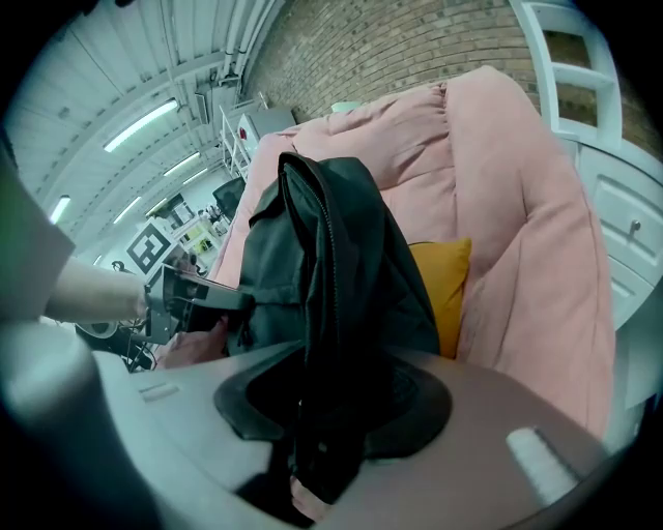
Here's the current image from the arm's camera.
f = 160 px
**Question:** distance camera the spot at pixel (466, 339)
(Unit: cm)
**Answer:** It's 15.4 cm away.

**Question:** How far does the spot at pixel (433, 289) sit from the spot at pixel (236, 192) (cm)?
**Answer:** ~263.2 cm

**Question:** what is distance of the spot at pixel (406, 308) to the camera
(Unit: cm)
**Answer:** Approximately 11.1 cm.

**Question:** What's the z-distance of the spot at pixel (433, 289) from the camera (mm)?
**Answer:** I'd estimate 164 mm.

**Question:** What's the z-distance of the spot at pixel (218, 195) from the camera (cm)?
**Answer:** Around 179.2 cm.

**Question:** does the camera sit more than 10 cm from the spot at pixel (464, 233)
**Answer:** Yes

